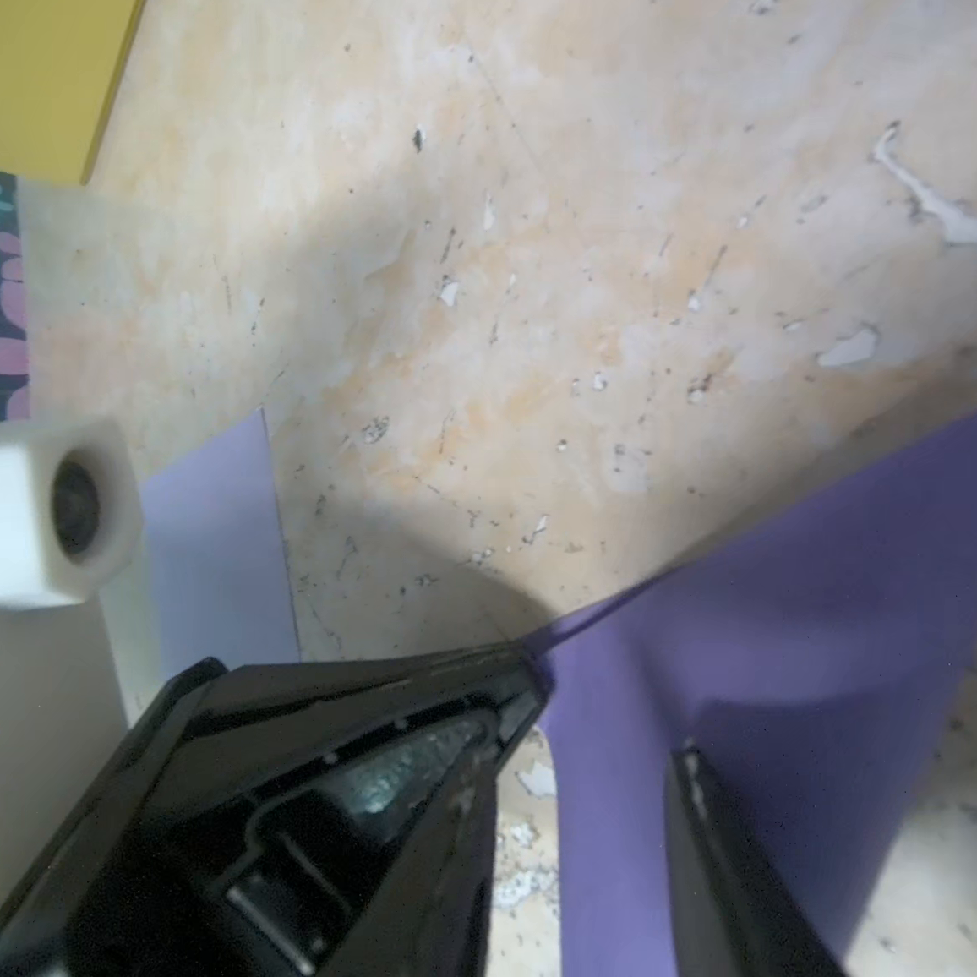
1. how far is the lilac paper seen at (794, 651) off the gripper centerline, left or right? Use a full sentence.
The lateral offset of the lilac paper seen at (794, 651) from the gripper fingertips is 43 millimetres to the right.
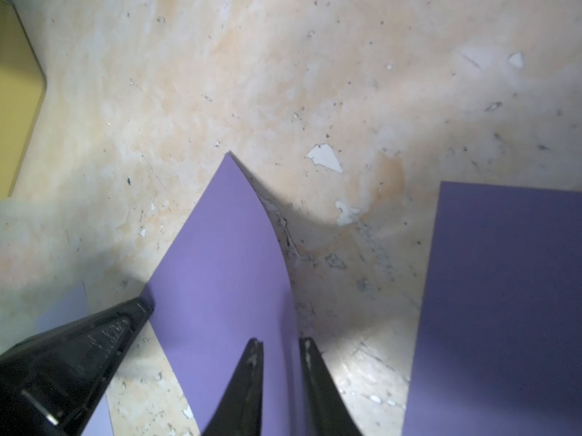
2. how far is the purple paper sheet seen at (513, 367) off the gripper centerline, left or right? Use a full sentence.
The lateral offset of the purple paper sheet seen at (513, 367) from the gripper fingertips is 88 millimetres to the right.
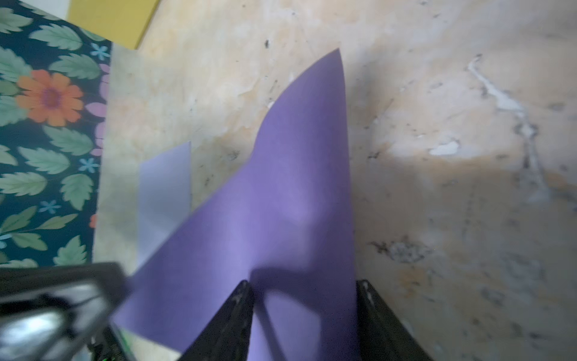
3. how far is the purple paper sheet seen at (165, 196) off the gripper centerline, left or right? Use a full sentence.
The lateral offset of the purple paper sheet seen at (165, 196) from the gripper fingertips is 158 millimetres to the left.
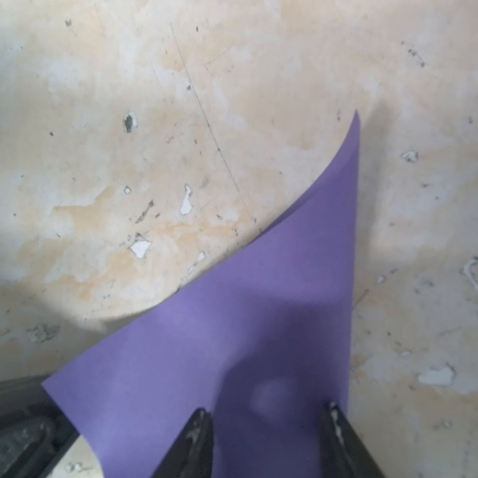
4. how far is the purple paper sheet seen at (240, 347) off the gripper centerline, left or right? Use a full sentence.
The lateral offset of the purple paper sheet seen at (240, 347) from the gripper fingertips is 6 millimetres to the left.
